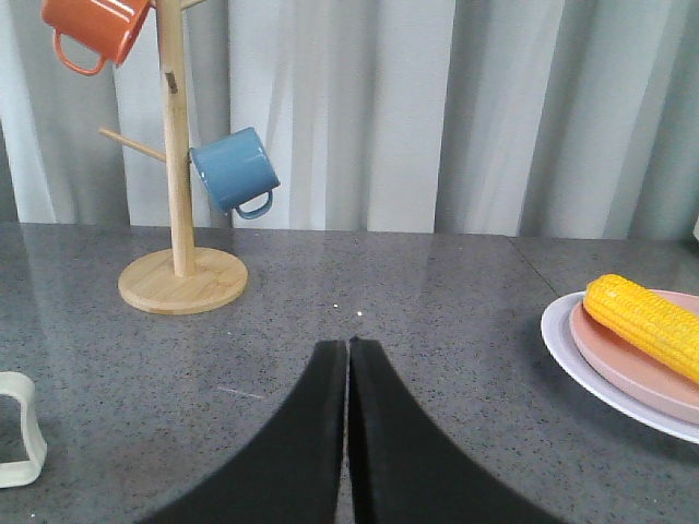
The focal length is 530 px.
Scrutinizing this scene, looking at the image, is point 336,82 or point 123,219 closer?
point 336,82

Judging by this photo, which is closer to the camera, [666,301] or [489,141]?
[666,301]

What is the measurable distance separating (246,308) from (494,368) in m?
0.25

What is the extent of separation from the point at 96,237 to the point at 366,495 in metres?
0.68

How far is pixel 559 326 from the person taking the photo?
498mm

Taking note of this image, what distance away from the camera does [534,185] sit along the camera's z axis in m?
0.77

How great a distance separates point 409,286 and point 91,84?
0.46 meters

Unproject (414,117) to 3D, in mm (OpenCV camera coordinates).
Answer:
(78, -169, 681)

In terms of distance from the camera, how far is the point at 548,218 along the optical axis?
2.621 feet

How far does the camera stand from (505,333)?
543 millimetres

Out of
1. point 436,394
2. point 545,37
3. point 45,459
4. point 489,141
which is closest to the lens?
point 45,459

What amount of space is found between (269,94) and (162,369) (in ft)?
1.18

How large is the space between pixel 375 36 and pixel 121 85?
1.016 ft

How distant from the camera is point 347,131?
2.294 feet

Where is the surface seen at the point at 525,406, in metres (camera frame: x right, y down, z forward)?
(0.143, 0.129, 0.446)

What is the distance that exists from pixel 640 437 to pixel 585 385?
61 mm

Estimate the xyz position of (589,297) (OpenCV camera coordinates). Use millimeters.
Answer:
(221, 44, 504)

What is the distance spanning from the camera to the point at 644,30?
2.170 feet

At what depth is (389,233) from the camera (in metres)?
0.75

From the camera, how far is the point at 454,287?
0.62 meters

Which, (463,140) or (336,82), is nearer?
(336,82)

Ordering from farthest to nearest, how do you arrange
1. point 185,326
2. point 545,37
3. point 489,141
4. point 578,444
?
point 489,141 → point 545,37 → point 185,326 → point 578,444

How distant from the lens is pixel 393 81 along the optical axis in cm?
66.3
